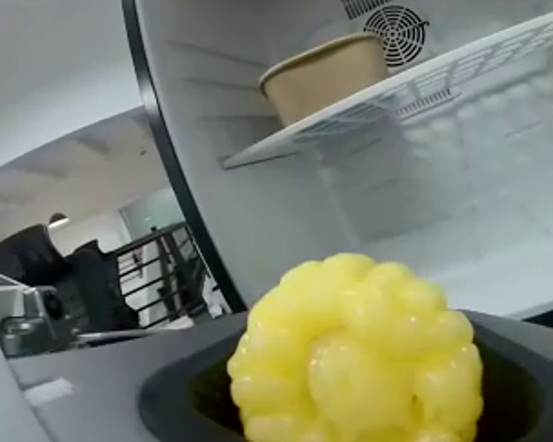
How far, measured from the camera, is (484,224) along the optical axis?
0.25 meters

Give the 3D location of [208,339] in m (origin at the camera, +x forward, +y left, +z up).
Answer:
(0.095, 0.024, -0.039)

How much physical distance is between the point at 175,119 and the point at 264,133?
4.44 inches

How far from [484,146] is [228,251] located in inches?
12.64

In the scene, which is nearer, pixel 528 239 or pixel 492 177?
pixel 528 239

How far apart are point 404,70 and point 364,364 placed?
0.34m

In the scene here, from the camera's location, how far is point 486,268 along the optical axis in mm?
184

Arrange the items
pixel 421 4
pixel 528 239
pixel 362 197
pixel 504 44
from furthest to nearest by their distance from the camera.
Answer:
pixel 362 197, pixel 421 4, pixel 528 239, pixel 504 44

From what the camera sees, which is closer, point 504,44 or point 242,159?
point 504,44

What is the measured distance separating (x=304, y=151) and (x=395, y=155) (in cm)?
12.8

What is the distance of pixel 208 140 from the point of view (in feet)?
0.83

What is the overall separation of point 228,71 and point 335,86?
0.15m

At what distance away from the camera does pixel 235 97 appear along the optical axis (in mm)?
292

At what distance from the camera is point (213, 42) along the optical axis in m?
0.28

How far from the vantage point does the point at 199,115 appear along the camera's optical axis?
0.826 feet

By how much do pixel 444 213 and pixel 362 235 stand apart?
0.13 m

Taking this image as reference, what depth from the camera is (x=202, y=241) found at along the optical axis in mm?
248

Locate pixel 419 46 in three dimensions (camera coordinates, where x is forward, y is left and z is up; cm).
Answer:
(26.6, -16.9, 22.0)

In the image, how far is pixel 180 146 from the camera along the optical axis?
0.766 ft

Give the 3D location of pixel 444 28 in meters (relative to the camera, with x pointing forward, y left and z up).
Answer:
(0.240, -0.195, 0.239)

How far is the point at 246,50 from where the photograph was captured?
0.32 m

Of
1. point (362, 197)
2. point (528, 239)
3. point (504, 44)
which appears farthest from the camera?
point (362, 197)

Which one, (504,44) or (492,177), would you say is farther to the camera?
(492,177)
